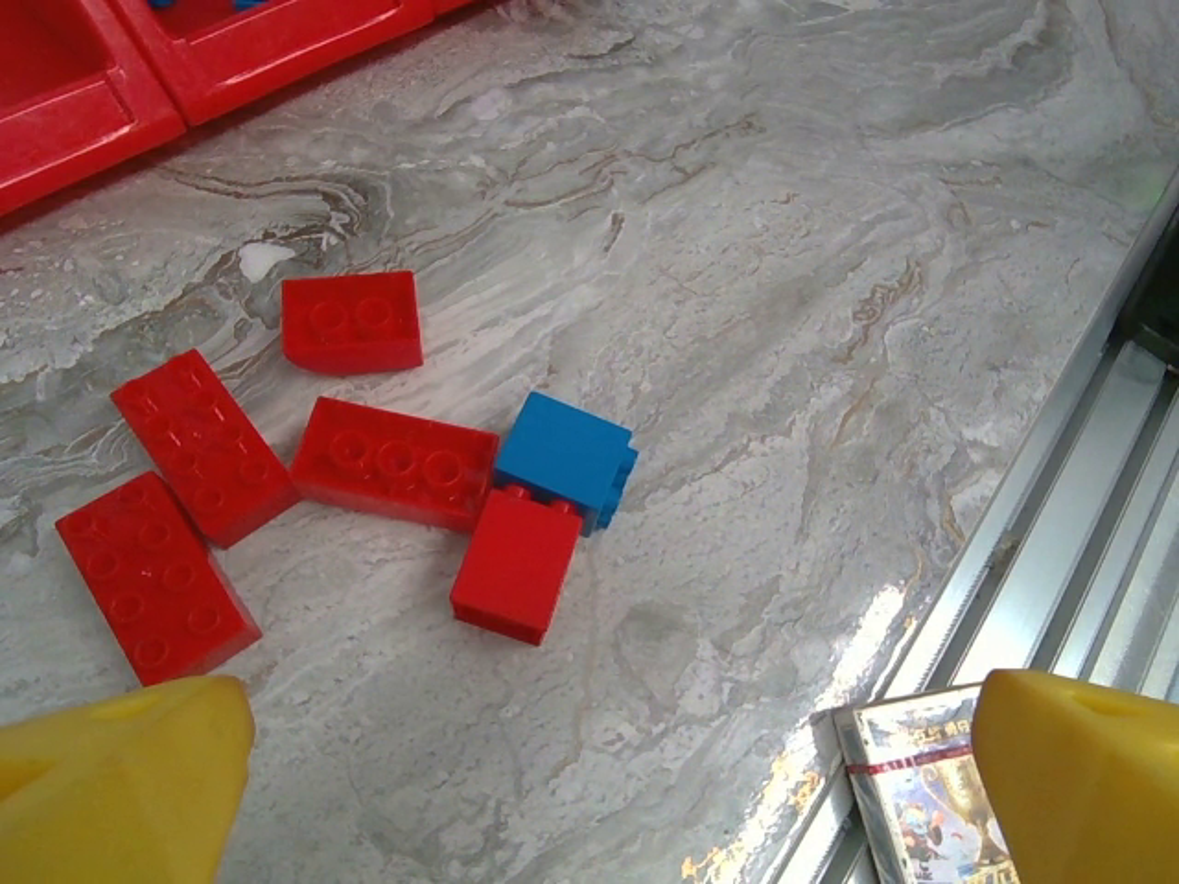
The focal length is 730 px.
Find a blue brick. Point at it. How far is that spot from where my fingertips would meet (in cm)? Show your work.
Where the fingertips would meet: at (608, 714), depth: about 9.3 cm
Blue brick: at (562, 452), depth: about 24.3 cm
Ahead = object depth - fingertip depth = 24.3 - 9.3 = 15.0 cm
Right of the fingertips: about -1.3 cm
Down from the fingertips: about -3.2 cm
Straight-line distance = sqrt(ahead^2 + right^2 + down^2) = sqrt(15.0^2 + (-1.3)^2 + (-3.2)^2) = 15.4 cm
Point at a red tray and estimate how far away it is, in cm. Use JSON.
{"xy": [83, 102], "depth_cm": 26.4}
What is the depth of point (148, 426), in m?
0.24
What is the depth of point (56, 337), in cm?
26.8
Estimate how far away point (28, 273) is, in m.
0.28
